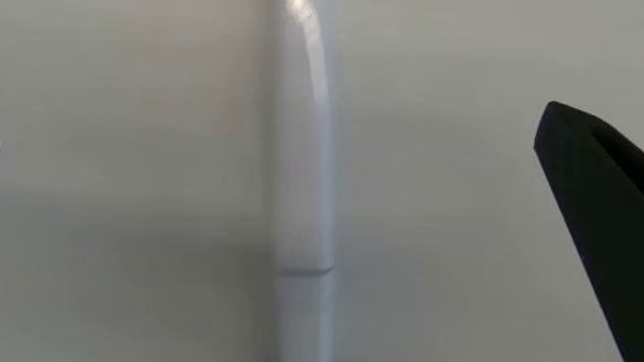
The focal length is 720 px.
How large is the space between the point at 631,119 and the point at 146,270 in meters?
0.144

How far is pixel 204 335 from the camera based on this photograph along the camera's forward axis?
8.47 inches

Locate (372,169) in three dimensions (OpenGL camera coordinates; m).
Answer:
(0.013, 0.003, -0.210)

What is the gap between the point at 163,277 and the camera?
21.3cm

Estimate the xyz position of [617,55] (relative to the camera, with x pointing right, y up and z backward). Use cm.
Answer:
(7.9, 3.5, -20.8)

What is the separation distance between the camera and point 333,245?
21.3 centimetres

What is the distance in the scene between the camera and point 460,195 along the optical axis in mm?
212

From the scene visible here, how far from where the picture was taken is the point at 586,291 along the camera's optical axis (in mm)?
216

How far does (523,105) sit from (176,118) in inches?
3.85

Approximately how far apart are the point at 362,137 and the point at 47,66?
95mm

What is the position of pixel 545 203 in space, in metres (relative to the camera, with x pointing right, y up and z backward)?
(0.061, -0.006, -0.213)

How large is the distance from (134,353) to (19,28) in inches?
4.10

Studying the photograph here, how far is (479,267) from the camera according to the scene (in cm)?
21.5

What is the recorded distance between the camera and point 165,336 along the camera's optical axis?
0.706 ft

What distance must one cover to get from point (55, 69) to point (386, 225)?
10.7 centimetres

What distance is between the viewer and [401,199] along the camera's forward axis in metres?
0.211

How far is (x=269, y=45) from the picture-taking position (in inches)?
8.05

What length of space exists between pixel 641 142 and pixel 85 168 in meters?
0.158
